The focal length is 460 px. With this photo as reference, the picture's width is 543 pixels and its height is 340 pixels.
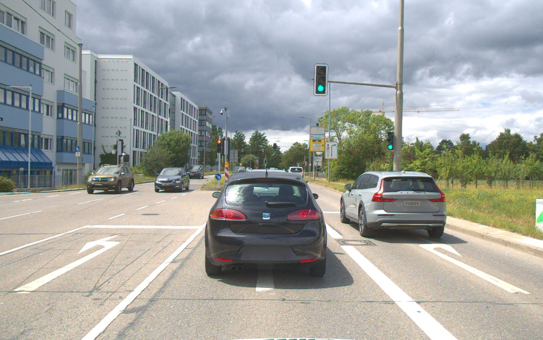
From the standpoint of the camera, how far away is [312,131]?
2658 inches

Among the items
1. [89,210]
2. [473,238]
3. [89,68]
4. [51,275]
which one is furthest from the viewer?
[89,68]

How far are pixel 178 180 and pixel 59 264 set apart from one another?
21.8 meters

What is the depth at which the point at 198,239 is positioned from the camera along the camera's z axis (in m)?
10.1

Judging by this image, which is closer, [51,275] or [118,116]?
[51,275]

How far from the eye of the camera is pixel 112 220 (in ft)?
43.8

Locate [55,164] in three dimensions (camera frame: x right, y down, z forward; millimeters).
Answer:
(-25055, -577, 53902)

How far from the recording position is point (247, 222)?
20.0 feet

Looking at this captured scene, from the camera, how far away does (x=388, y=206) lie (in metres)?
9.94

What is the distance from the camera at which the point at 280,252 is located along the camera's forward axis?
611 cm

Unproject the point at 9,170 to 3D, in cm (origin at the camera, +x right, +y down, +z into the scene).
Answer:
(-2310, 2, 4115)

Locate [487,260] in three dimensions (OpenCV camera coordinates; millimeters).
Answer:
(3690, 1468, 7919)

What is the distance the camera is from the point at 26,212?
1623 cm

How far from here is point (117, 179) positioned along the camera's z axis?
88.6ft

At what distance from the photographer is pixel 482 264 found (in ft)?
24.8

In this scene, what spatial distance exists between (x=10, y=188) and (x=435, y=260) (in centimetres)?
3157

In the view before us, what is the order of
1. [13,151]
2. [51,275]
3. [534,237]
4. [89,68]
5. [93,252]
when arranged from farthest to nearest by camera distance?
[89,68] → [13,151] → [534,237] → [93,252] → [51,275]

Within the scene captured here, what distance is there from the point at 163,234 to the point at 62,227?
3127 millimetres

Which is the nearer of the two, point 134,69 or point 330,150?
point 330,150

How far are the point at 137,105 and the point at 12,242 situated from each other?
7321 centimetres

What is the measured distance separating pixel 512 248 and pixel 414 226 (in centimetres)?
193

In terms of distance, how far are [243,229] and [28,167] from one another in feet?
147
